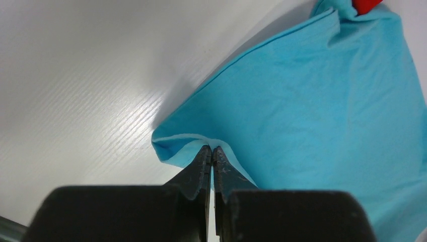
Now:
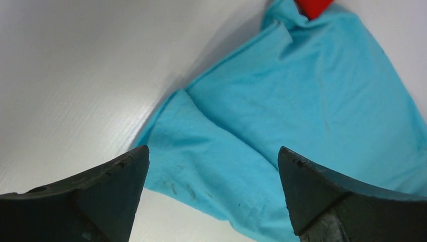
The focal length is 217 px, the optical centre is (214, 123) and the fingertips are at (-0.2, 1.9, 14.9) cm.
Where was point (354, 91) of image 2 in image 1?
[380, 94]
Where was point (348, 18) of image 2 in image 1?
[392, 20]
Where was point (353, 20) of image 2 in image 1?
[395, 22]
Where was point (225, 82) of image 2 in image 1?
[268, 61]
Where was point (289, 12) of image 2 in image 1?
[342, 2]
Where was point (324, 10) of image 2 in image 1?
[373, 7]
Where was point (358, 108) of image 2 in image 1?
[379, 112]
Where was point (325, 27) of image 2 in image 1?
[370, 24]
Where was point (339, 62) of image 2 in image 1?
[372, 62]
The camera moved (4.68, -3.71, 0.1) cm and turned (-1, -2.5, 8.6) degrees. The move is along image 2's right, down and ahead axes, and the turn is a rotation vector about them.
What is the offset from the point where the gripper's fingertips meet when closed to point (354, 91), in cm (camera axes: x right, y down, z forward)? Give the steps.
Same point in image 1: (380, 94)
Lens distortion: small
Without the rotation = (380, 94) rotated by (1, 2.5, -8.6) degrees = (389, 63)
Shift in x = 389 - 354 = 35 px
Pixels from centre = 389 - 214 = 175 px
Depth = (focal length · move right - pixels from centre · move ahead) / shift = (217 · 4.68 - 175 · 0.1) / 35 = (1015.56 - 17.5) / 35 = 998.06 / 35 = 28.5 cm
Right of the camera ≈ 18.6 cm
Down from the camera ≈ -4.3 cm
Offset = (right, down, depth) - fingertips = (18.6, -4.3, 28.5) - (-0.2, 1.9, 14.9) = (18.8, -6.2, 13.6) cm
Would closing now pinch that exact spot? no
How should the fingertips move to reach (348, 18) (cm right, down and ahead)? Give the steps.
Same point in image 1: (392, 20)
Lens distortion: small
Without the rotation = (392, 20) rotated by (1, 2.5, -8.6) degrees = (391, -16)
Shift in x = 391 - 348 = 43 px
Pixels from centre = 391 - 214 = 177 px
Depth = (focal length · move right - pixels from centre · move ahead) / shift = (217 · 4.68 - 177 · 0.1) / 43 = (1015.56 - 17.7) / 43 = 997.86 / 43 = 23.2 cm
Right of the camera ≈ 14.5 cm
Down from the camera ≈ -11.4 cm
Offset = (right, down, depth) - fingertips = (14.5, -11.4, 23.2) - (-0.2, 1.9, 14.9) = (14.7, -13.3, 8.3) cm
Would closing now pinch that exact spot? no
